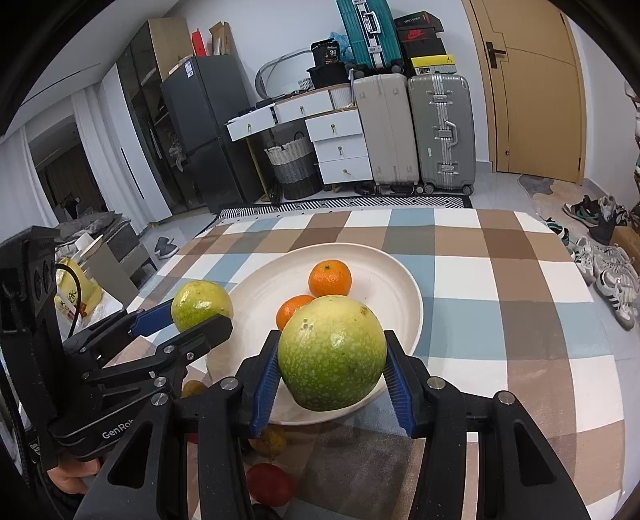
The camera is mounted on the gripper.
Which is at less depth: the spot at <373, 241> or the spot at <162, 195>? spot at <373, 241>
Report the depth value at the spot at <151, 233>. Report lengths in cm. Number only. 258.1
Camera-wise, the spot at <475, 450> or the spot at <350, 142>, which is closer? spot at <475, 450>
Please report the distance between the lens and the spot at <449, 355>. Report lengths in cm. Number only. 16.8
How far would I have to move to get from the spot at <162, 195> to the spot at <151, 233> in a straight line, in cm? Number only. 61.4
Camera distance of the spot at <294, 343>, in cm? Number only. 8.9
If you stretched a string from the spot at <449, 355> straight to the spot at <350, 142>, how long would it be, in cm? Number only. 146.3
